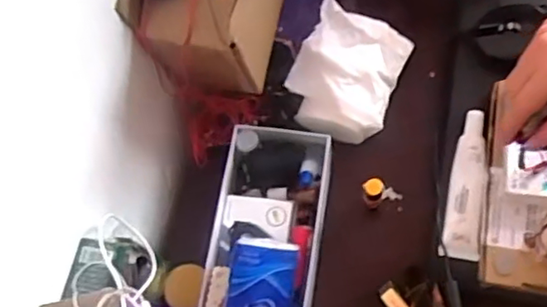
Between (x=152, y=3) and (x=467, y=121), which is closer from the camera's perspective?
(x=152, y=3)

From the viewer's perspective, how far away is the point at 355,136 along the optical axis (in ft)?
2.018

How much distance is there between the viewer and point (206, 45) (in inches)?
19.73

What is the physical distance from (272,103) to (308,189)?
0.122 meters

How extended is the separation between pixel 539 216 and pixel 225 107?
32.2 cm

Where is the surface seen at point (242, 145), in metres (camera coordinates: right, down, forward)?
(-0.029, -0.009, 0.609)

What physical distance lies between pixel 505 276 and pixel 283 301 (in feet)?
0.655

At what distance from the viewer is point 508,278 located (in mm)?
534

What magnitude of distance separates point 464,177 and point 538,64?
167 mm

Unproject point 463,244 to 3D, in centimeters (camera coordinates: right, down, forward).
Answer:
(17.9, 8.7, 56.5)

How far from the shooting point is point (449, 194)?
1.896 feet

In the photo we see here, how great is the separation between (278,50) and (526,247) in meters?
0.308

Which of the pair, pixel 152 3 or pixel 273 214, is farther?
pixel 273 214

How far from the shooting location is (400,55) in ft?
2.083

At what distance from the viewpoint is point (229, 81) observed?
0.586 metres

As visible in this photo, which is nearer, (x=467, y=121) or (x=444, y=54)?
(x=467, y=121)

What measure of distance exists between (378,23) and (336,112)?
10.8cm

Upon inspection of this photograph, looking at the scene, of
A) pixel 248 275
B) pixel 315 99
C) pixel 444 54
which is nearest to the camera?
pixel 248 275

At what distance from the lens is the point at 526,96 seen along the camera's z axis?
450 millimetres

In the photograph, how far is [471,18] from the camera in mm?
633

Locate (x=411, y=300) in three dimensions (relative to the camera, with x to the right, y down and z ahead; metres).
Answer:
(0.124, 0.132, 0.547)

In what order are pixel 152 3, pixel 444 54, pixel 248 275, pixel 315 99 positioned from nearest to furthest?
pixel 152 3 → pixel 248 275 → pixel 315 99 → pixel 444 54

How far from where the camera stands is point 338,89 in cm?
59.9
